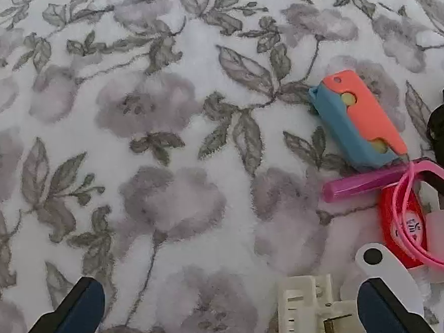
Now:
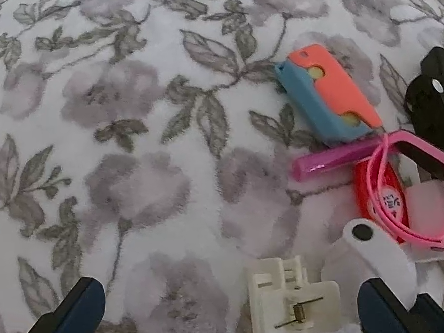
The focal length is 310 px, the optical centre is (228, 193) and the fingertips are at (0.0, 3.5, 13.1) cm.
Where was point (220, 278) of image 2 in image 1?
[251, 293]
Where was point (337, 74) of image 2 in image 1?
[367, 100]
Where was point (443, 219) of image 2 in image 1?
out of view
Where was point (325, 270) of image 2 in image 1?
[343, 288]
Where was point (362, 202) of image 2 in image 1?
[386, 226]
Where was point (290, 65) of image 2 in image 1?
[325, 90]
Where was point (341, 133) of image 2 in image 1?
[370, 158]
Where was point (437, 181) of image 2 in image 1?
out of view
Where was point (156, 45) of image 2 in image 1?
[192, 59]
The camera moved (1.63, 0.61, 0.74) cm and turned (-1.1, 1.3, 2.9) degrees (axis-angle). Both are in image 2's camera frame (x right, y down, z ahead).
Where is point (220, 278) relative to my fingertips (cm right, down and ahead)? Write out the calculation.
In image 1: (251, 293)
Lens distortion: small
With the camera's turn undone = (251, 293) rotated by (1.1, -1.3, -2.9) degrees = (249, 285)
Shift in x = 249 - 220 = 29 px
Pixels from centre = 249 - 228 = 21 px
Depth = (focal length * move right - pixels from centre * move ahead) / shift = (310 * 1.63 - 21 * 0.74) / 29 = (505.3 - 15.54) / 29 = 489.76 / 29 = 16.9 cm
Right of the camera ~ -0.5 cm
Down from the camera ~ 4.8 cm
Offset = (right, down, depth) - fingertips = (-0.5, 4.8, 16.9) - (0.0, 3.5, 13.1) = (-0.5, 1.3, 3.8) cm
Between the fingers? no
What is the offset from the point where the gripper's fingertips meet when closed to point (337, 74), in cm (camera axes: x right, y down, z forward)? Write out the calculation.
In image 1: (367, 100)
Lens distortion: too large to triangulate
Depth ~ 17.7 cm
Right of the camera ~ 6.8 cm
Down from the camera ~ -7.5 cm
Offset = (right, down, depth) - fingertips = (6.8, -7.5, 17.7) - (0.0, 3.5, 13.1) = (6.8, -11.0, 4.6) cm
Between the fingers? no
